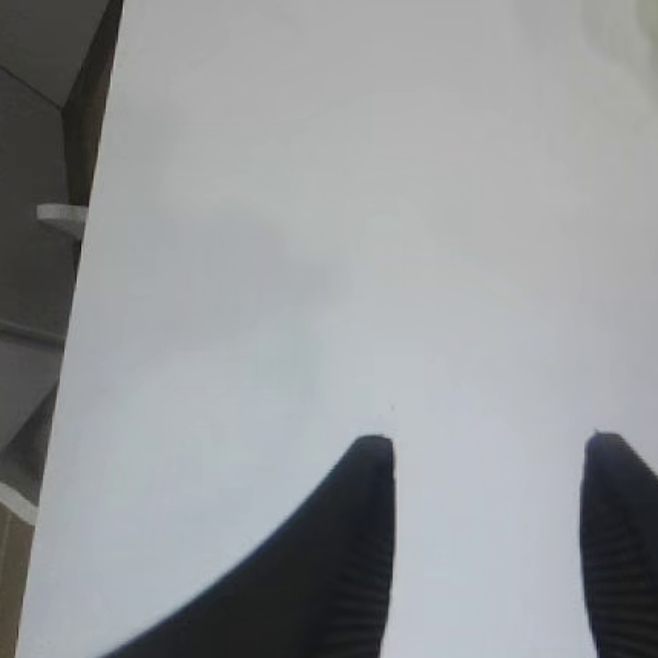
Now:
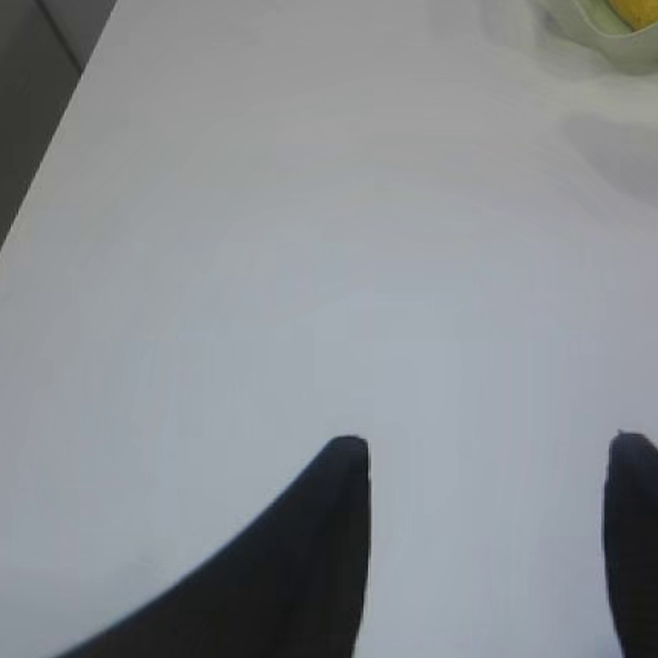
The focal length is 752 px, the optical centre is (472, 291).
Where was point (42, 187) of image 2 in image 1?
[101, 259]
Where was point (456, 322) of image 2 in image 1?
[539, 487]
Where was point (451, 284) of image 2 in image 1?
[536, 435]
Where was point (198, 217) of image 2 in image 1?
[267, 315]
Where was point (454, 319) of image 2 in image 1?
[538, 482]
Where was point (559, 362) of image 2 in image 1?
hidden
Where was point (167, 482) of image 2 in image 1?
hidden
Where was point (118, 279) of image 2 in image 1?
[196, 395]
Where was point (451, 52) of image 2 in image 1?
[545, 68]
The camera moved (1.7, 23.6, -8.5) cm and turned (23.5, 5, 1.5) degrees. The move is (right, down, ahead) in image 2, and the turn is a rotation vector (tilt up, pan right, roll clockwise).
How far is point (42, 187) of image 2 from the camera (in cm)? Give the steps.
In image 1: (101, 259)
Lens distortion: small
Corrected for the turn = (101, 259) rotated by (-23.5, -5, -1.5) degrees = (-14, 600)
Shift in y = 600 - 187 = 413 px
Pixels from centre = 600 - 291 = 309 px
Depth = (focal length * move down - pixels from centre * move ahead) / shift = (752 * 23.6 - 309 * (-8.5)) / 413 = (17747.2 - (-2626.5)) / 413 = 20373.7 / 413 = 49.3 cm
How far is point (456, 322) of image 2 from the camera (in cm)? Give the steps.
In image 1: (539, 487)
Lens distortion: small
Corrected for the turn = (539, 487) rotated by (-23.5, -5, -1.5) degrees = (491, 877)
Shift in y = 877 - 322 = 555 px
Pixels from centre = 877 - 291 = 586 px
Depth = (focal length * move down - pixels from centre * move ahead) / shift = (752 * 23.6 - 586 * (-8.5)) / 555 = (17747.2 - (-4981)) / 555 = 22728.2 / 555 = 41.0 cm
